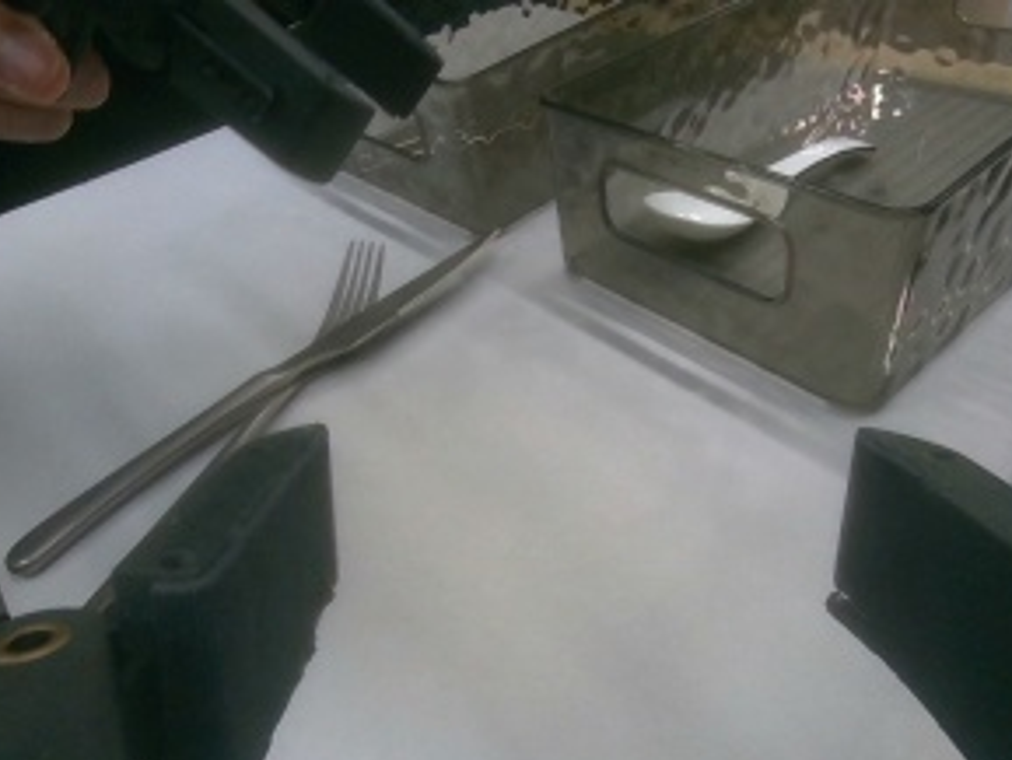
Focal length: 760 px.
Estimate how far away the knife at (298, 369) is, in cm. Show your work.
True size ≈ 23.5 cm
Opposite edges: (8, 568), (500, 232)
Apparent size = √((500 - 8)² + (568 - 232)²) = 596 px
Depth = focal length · true size / apparent size = 760 · 23.5 / 596 = 30.0 cm
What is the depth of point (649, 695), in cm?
19.5
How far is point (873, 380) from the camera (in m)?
0.24
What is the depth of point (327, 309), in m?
0.34
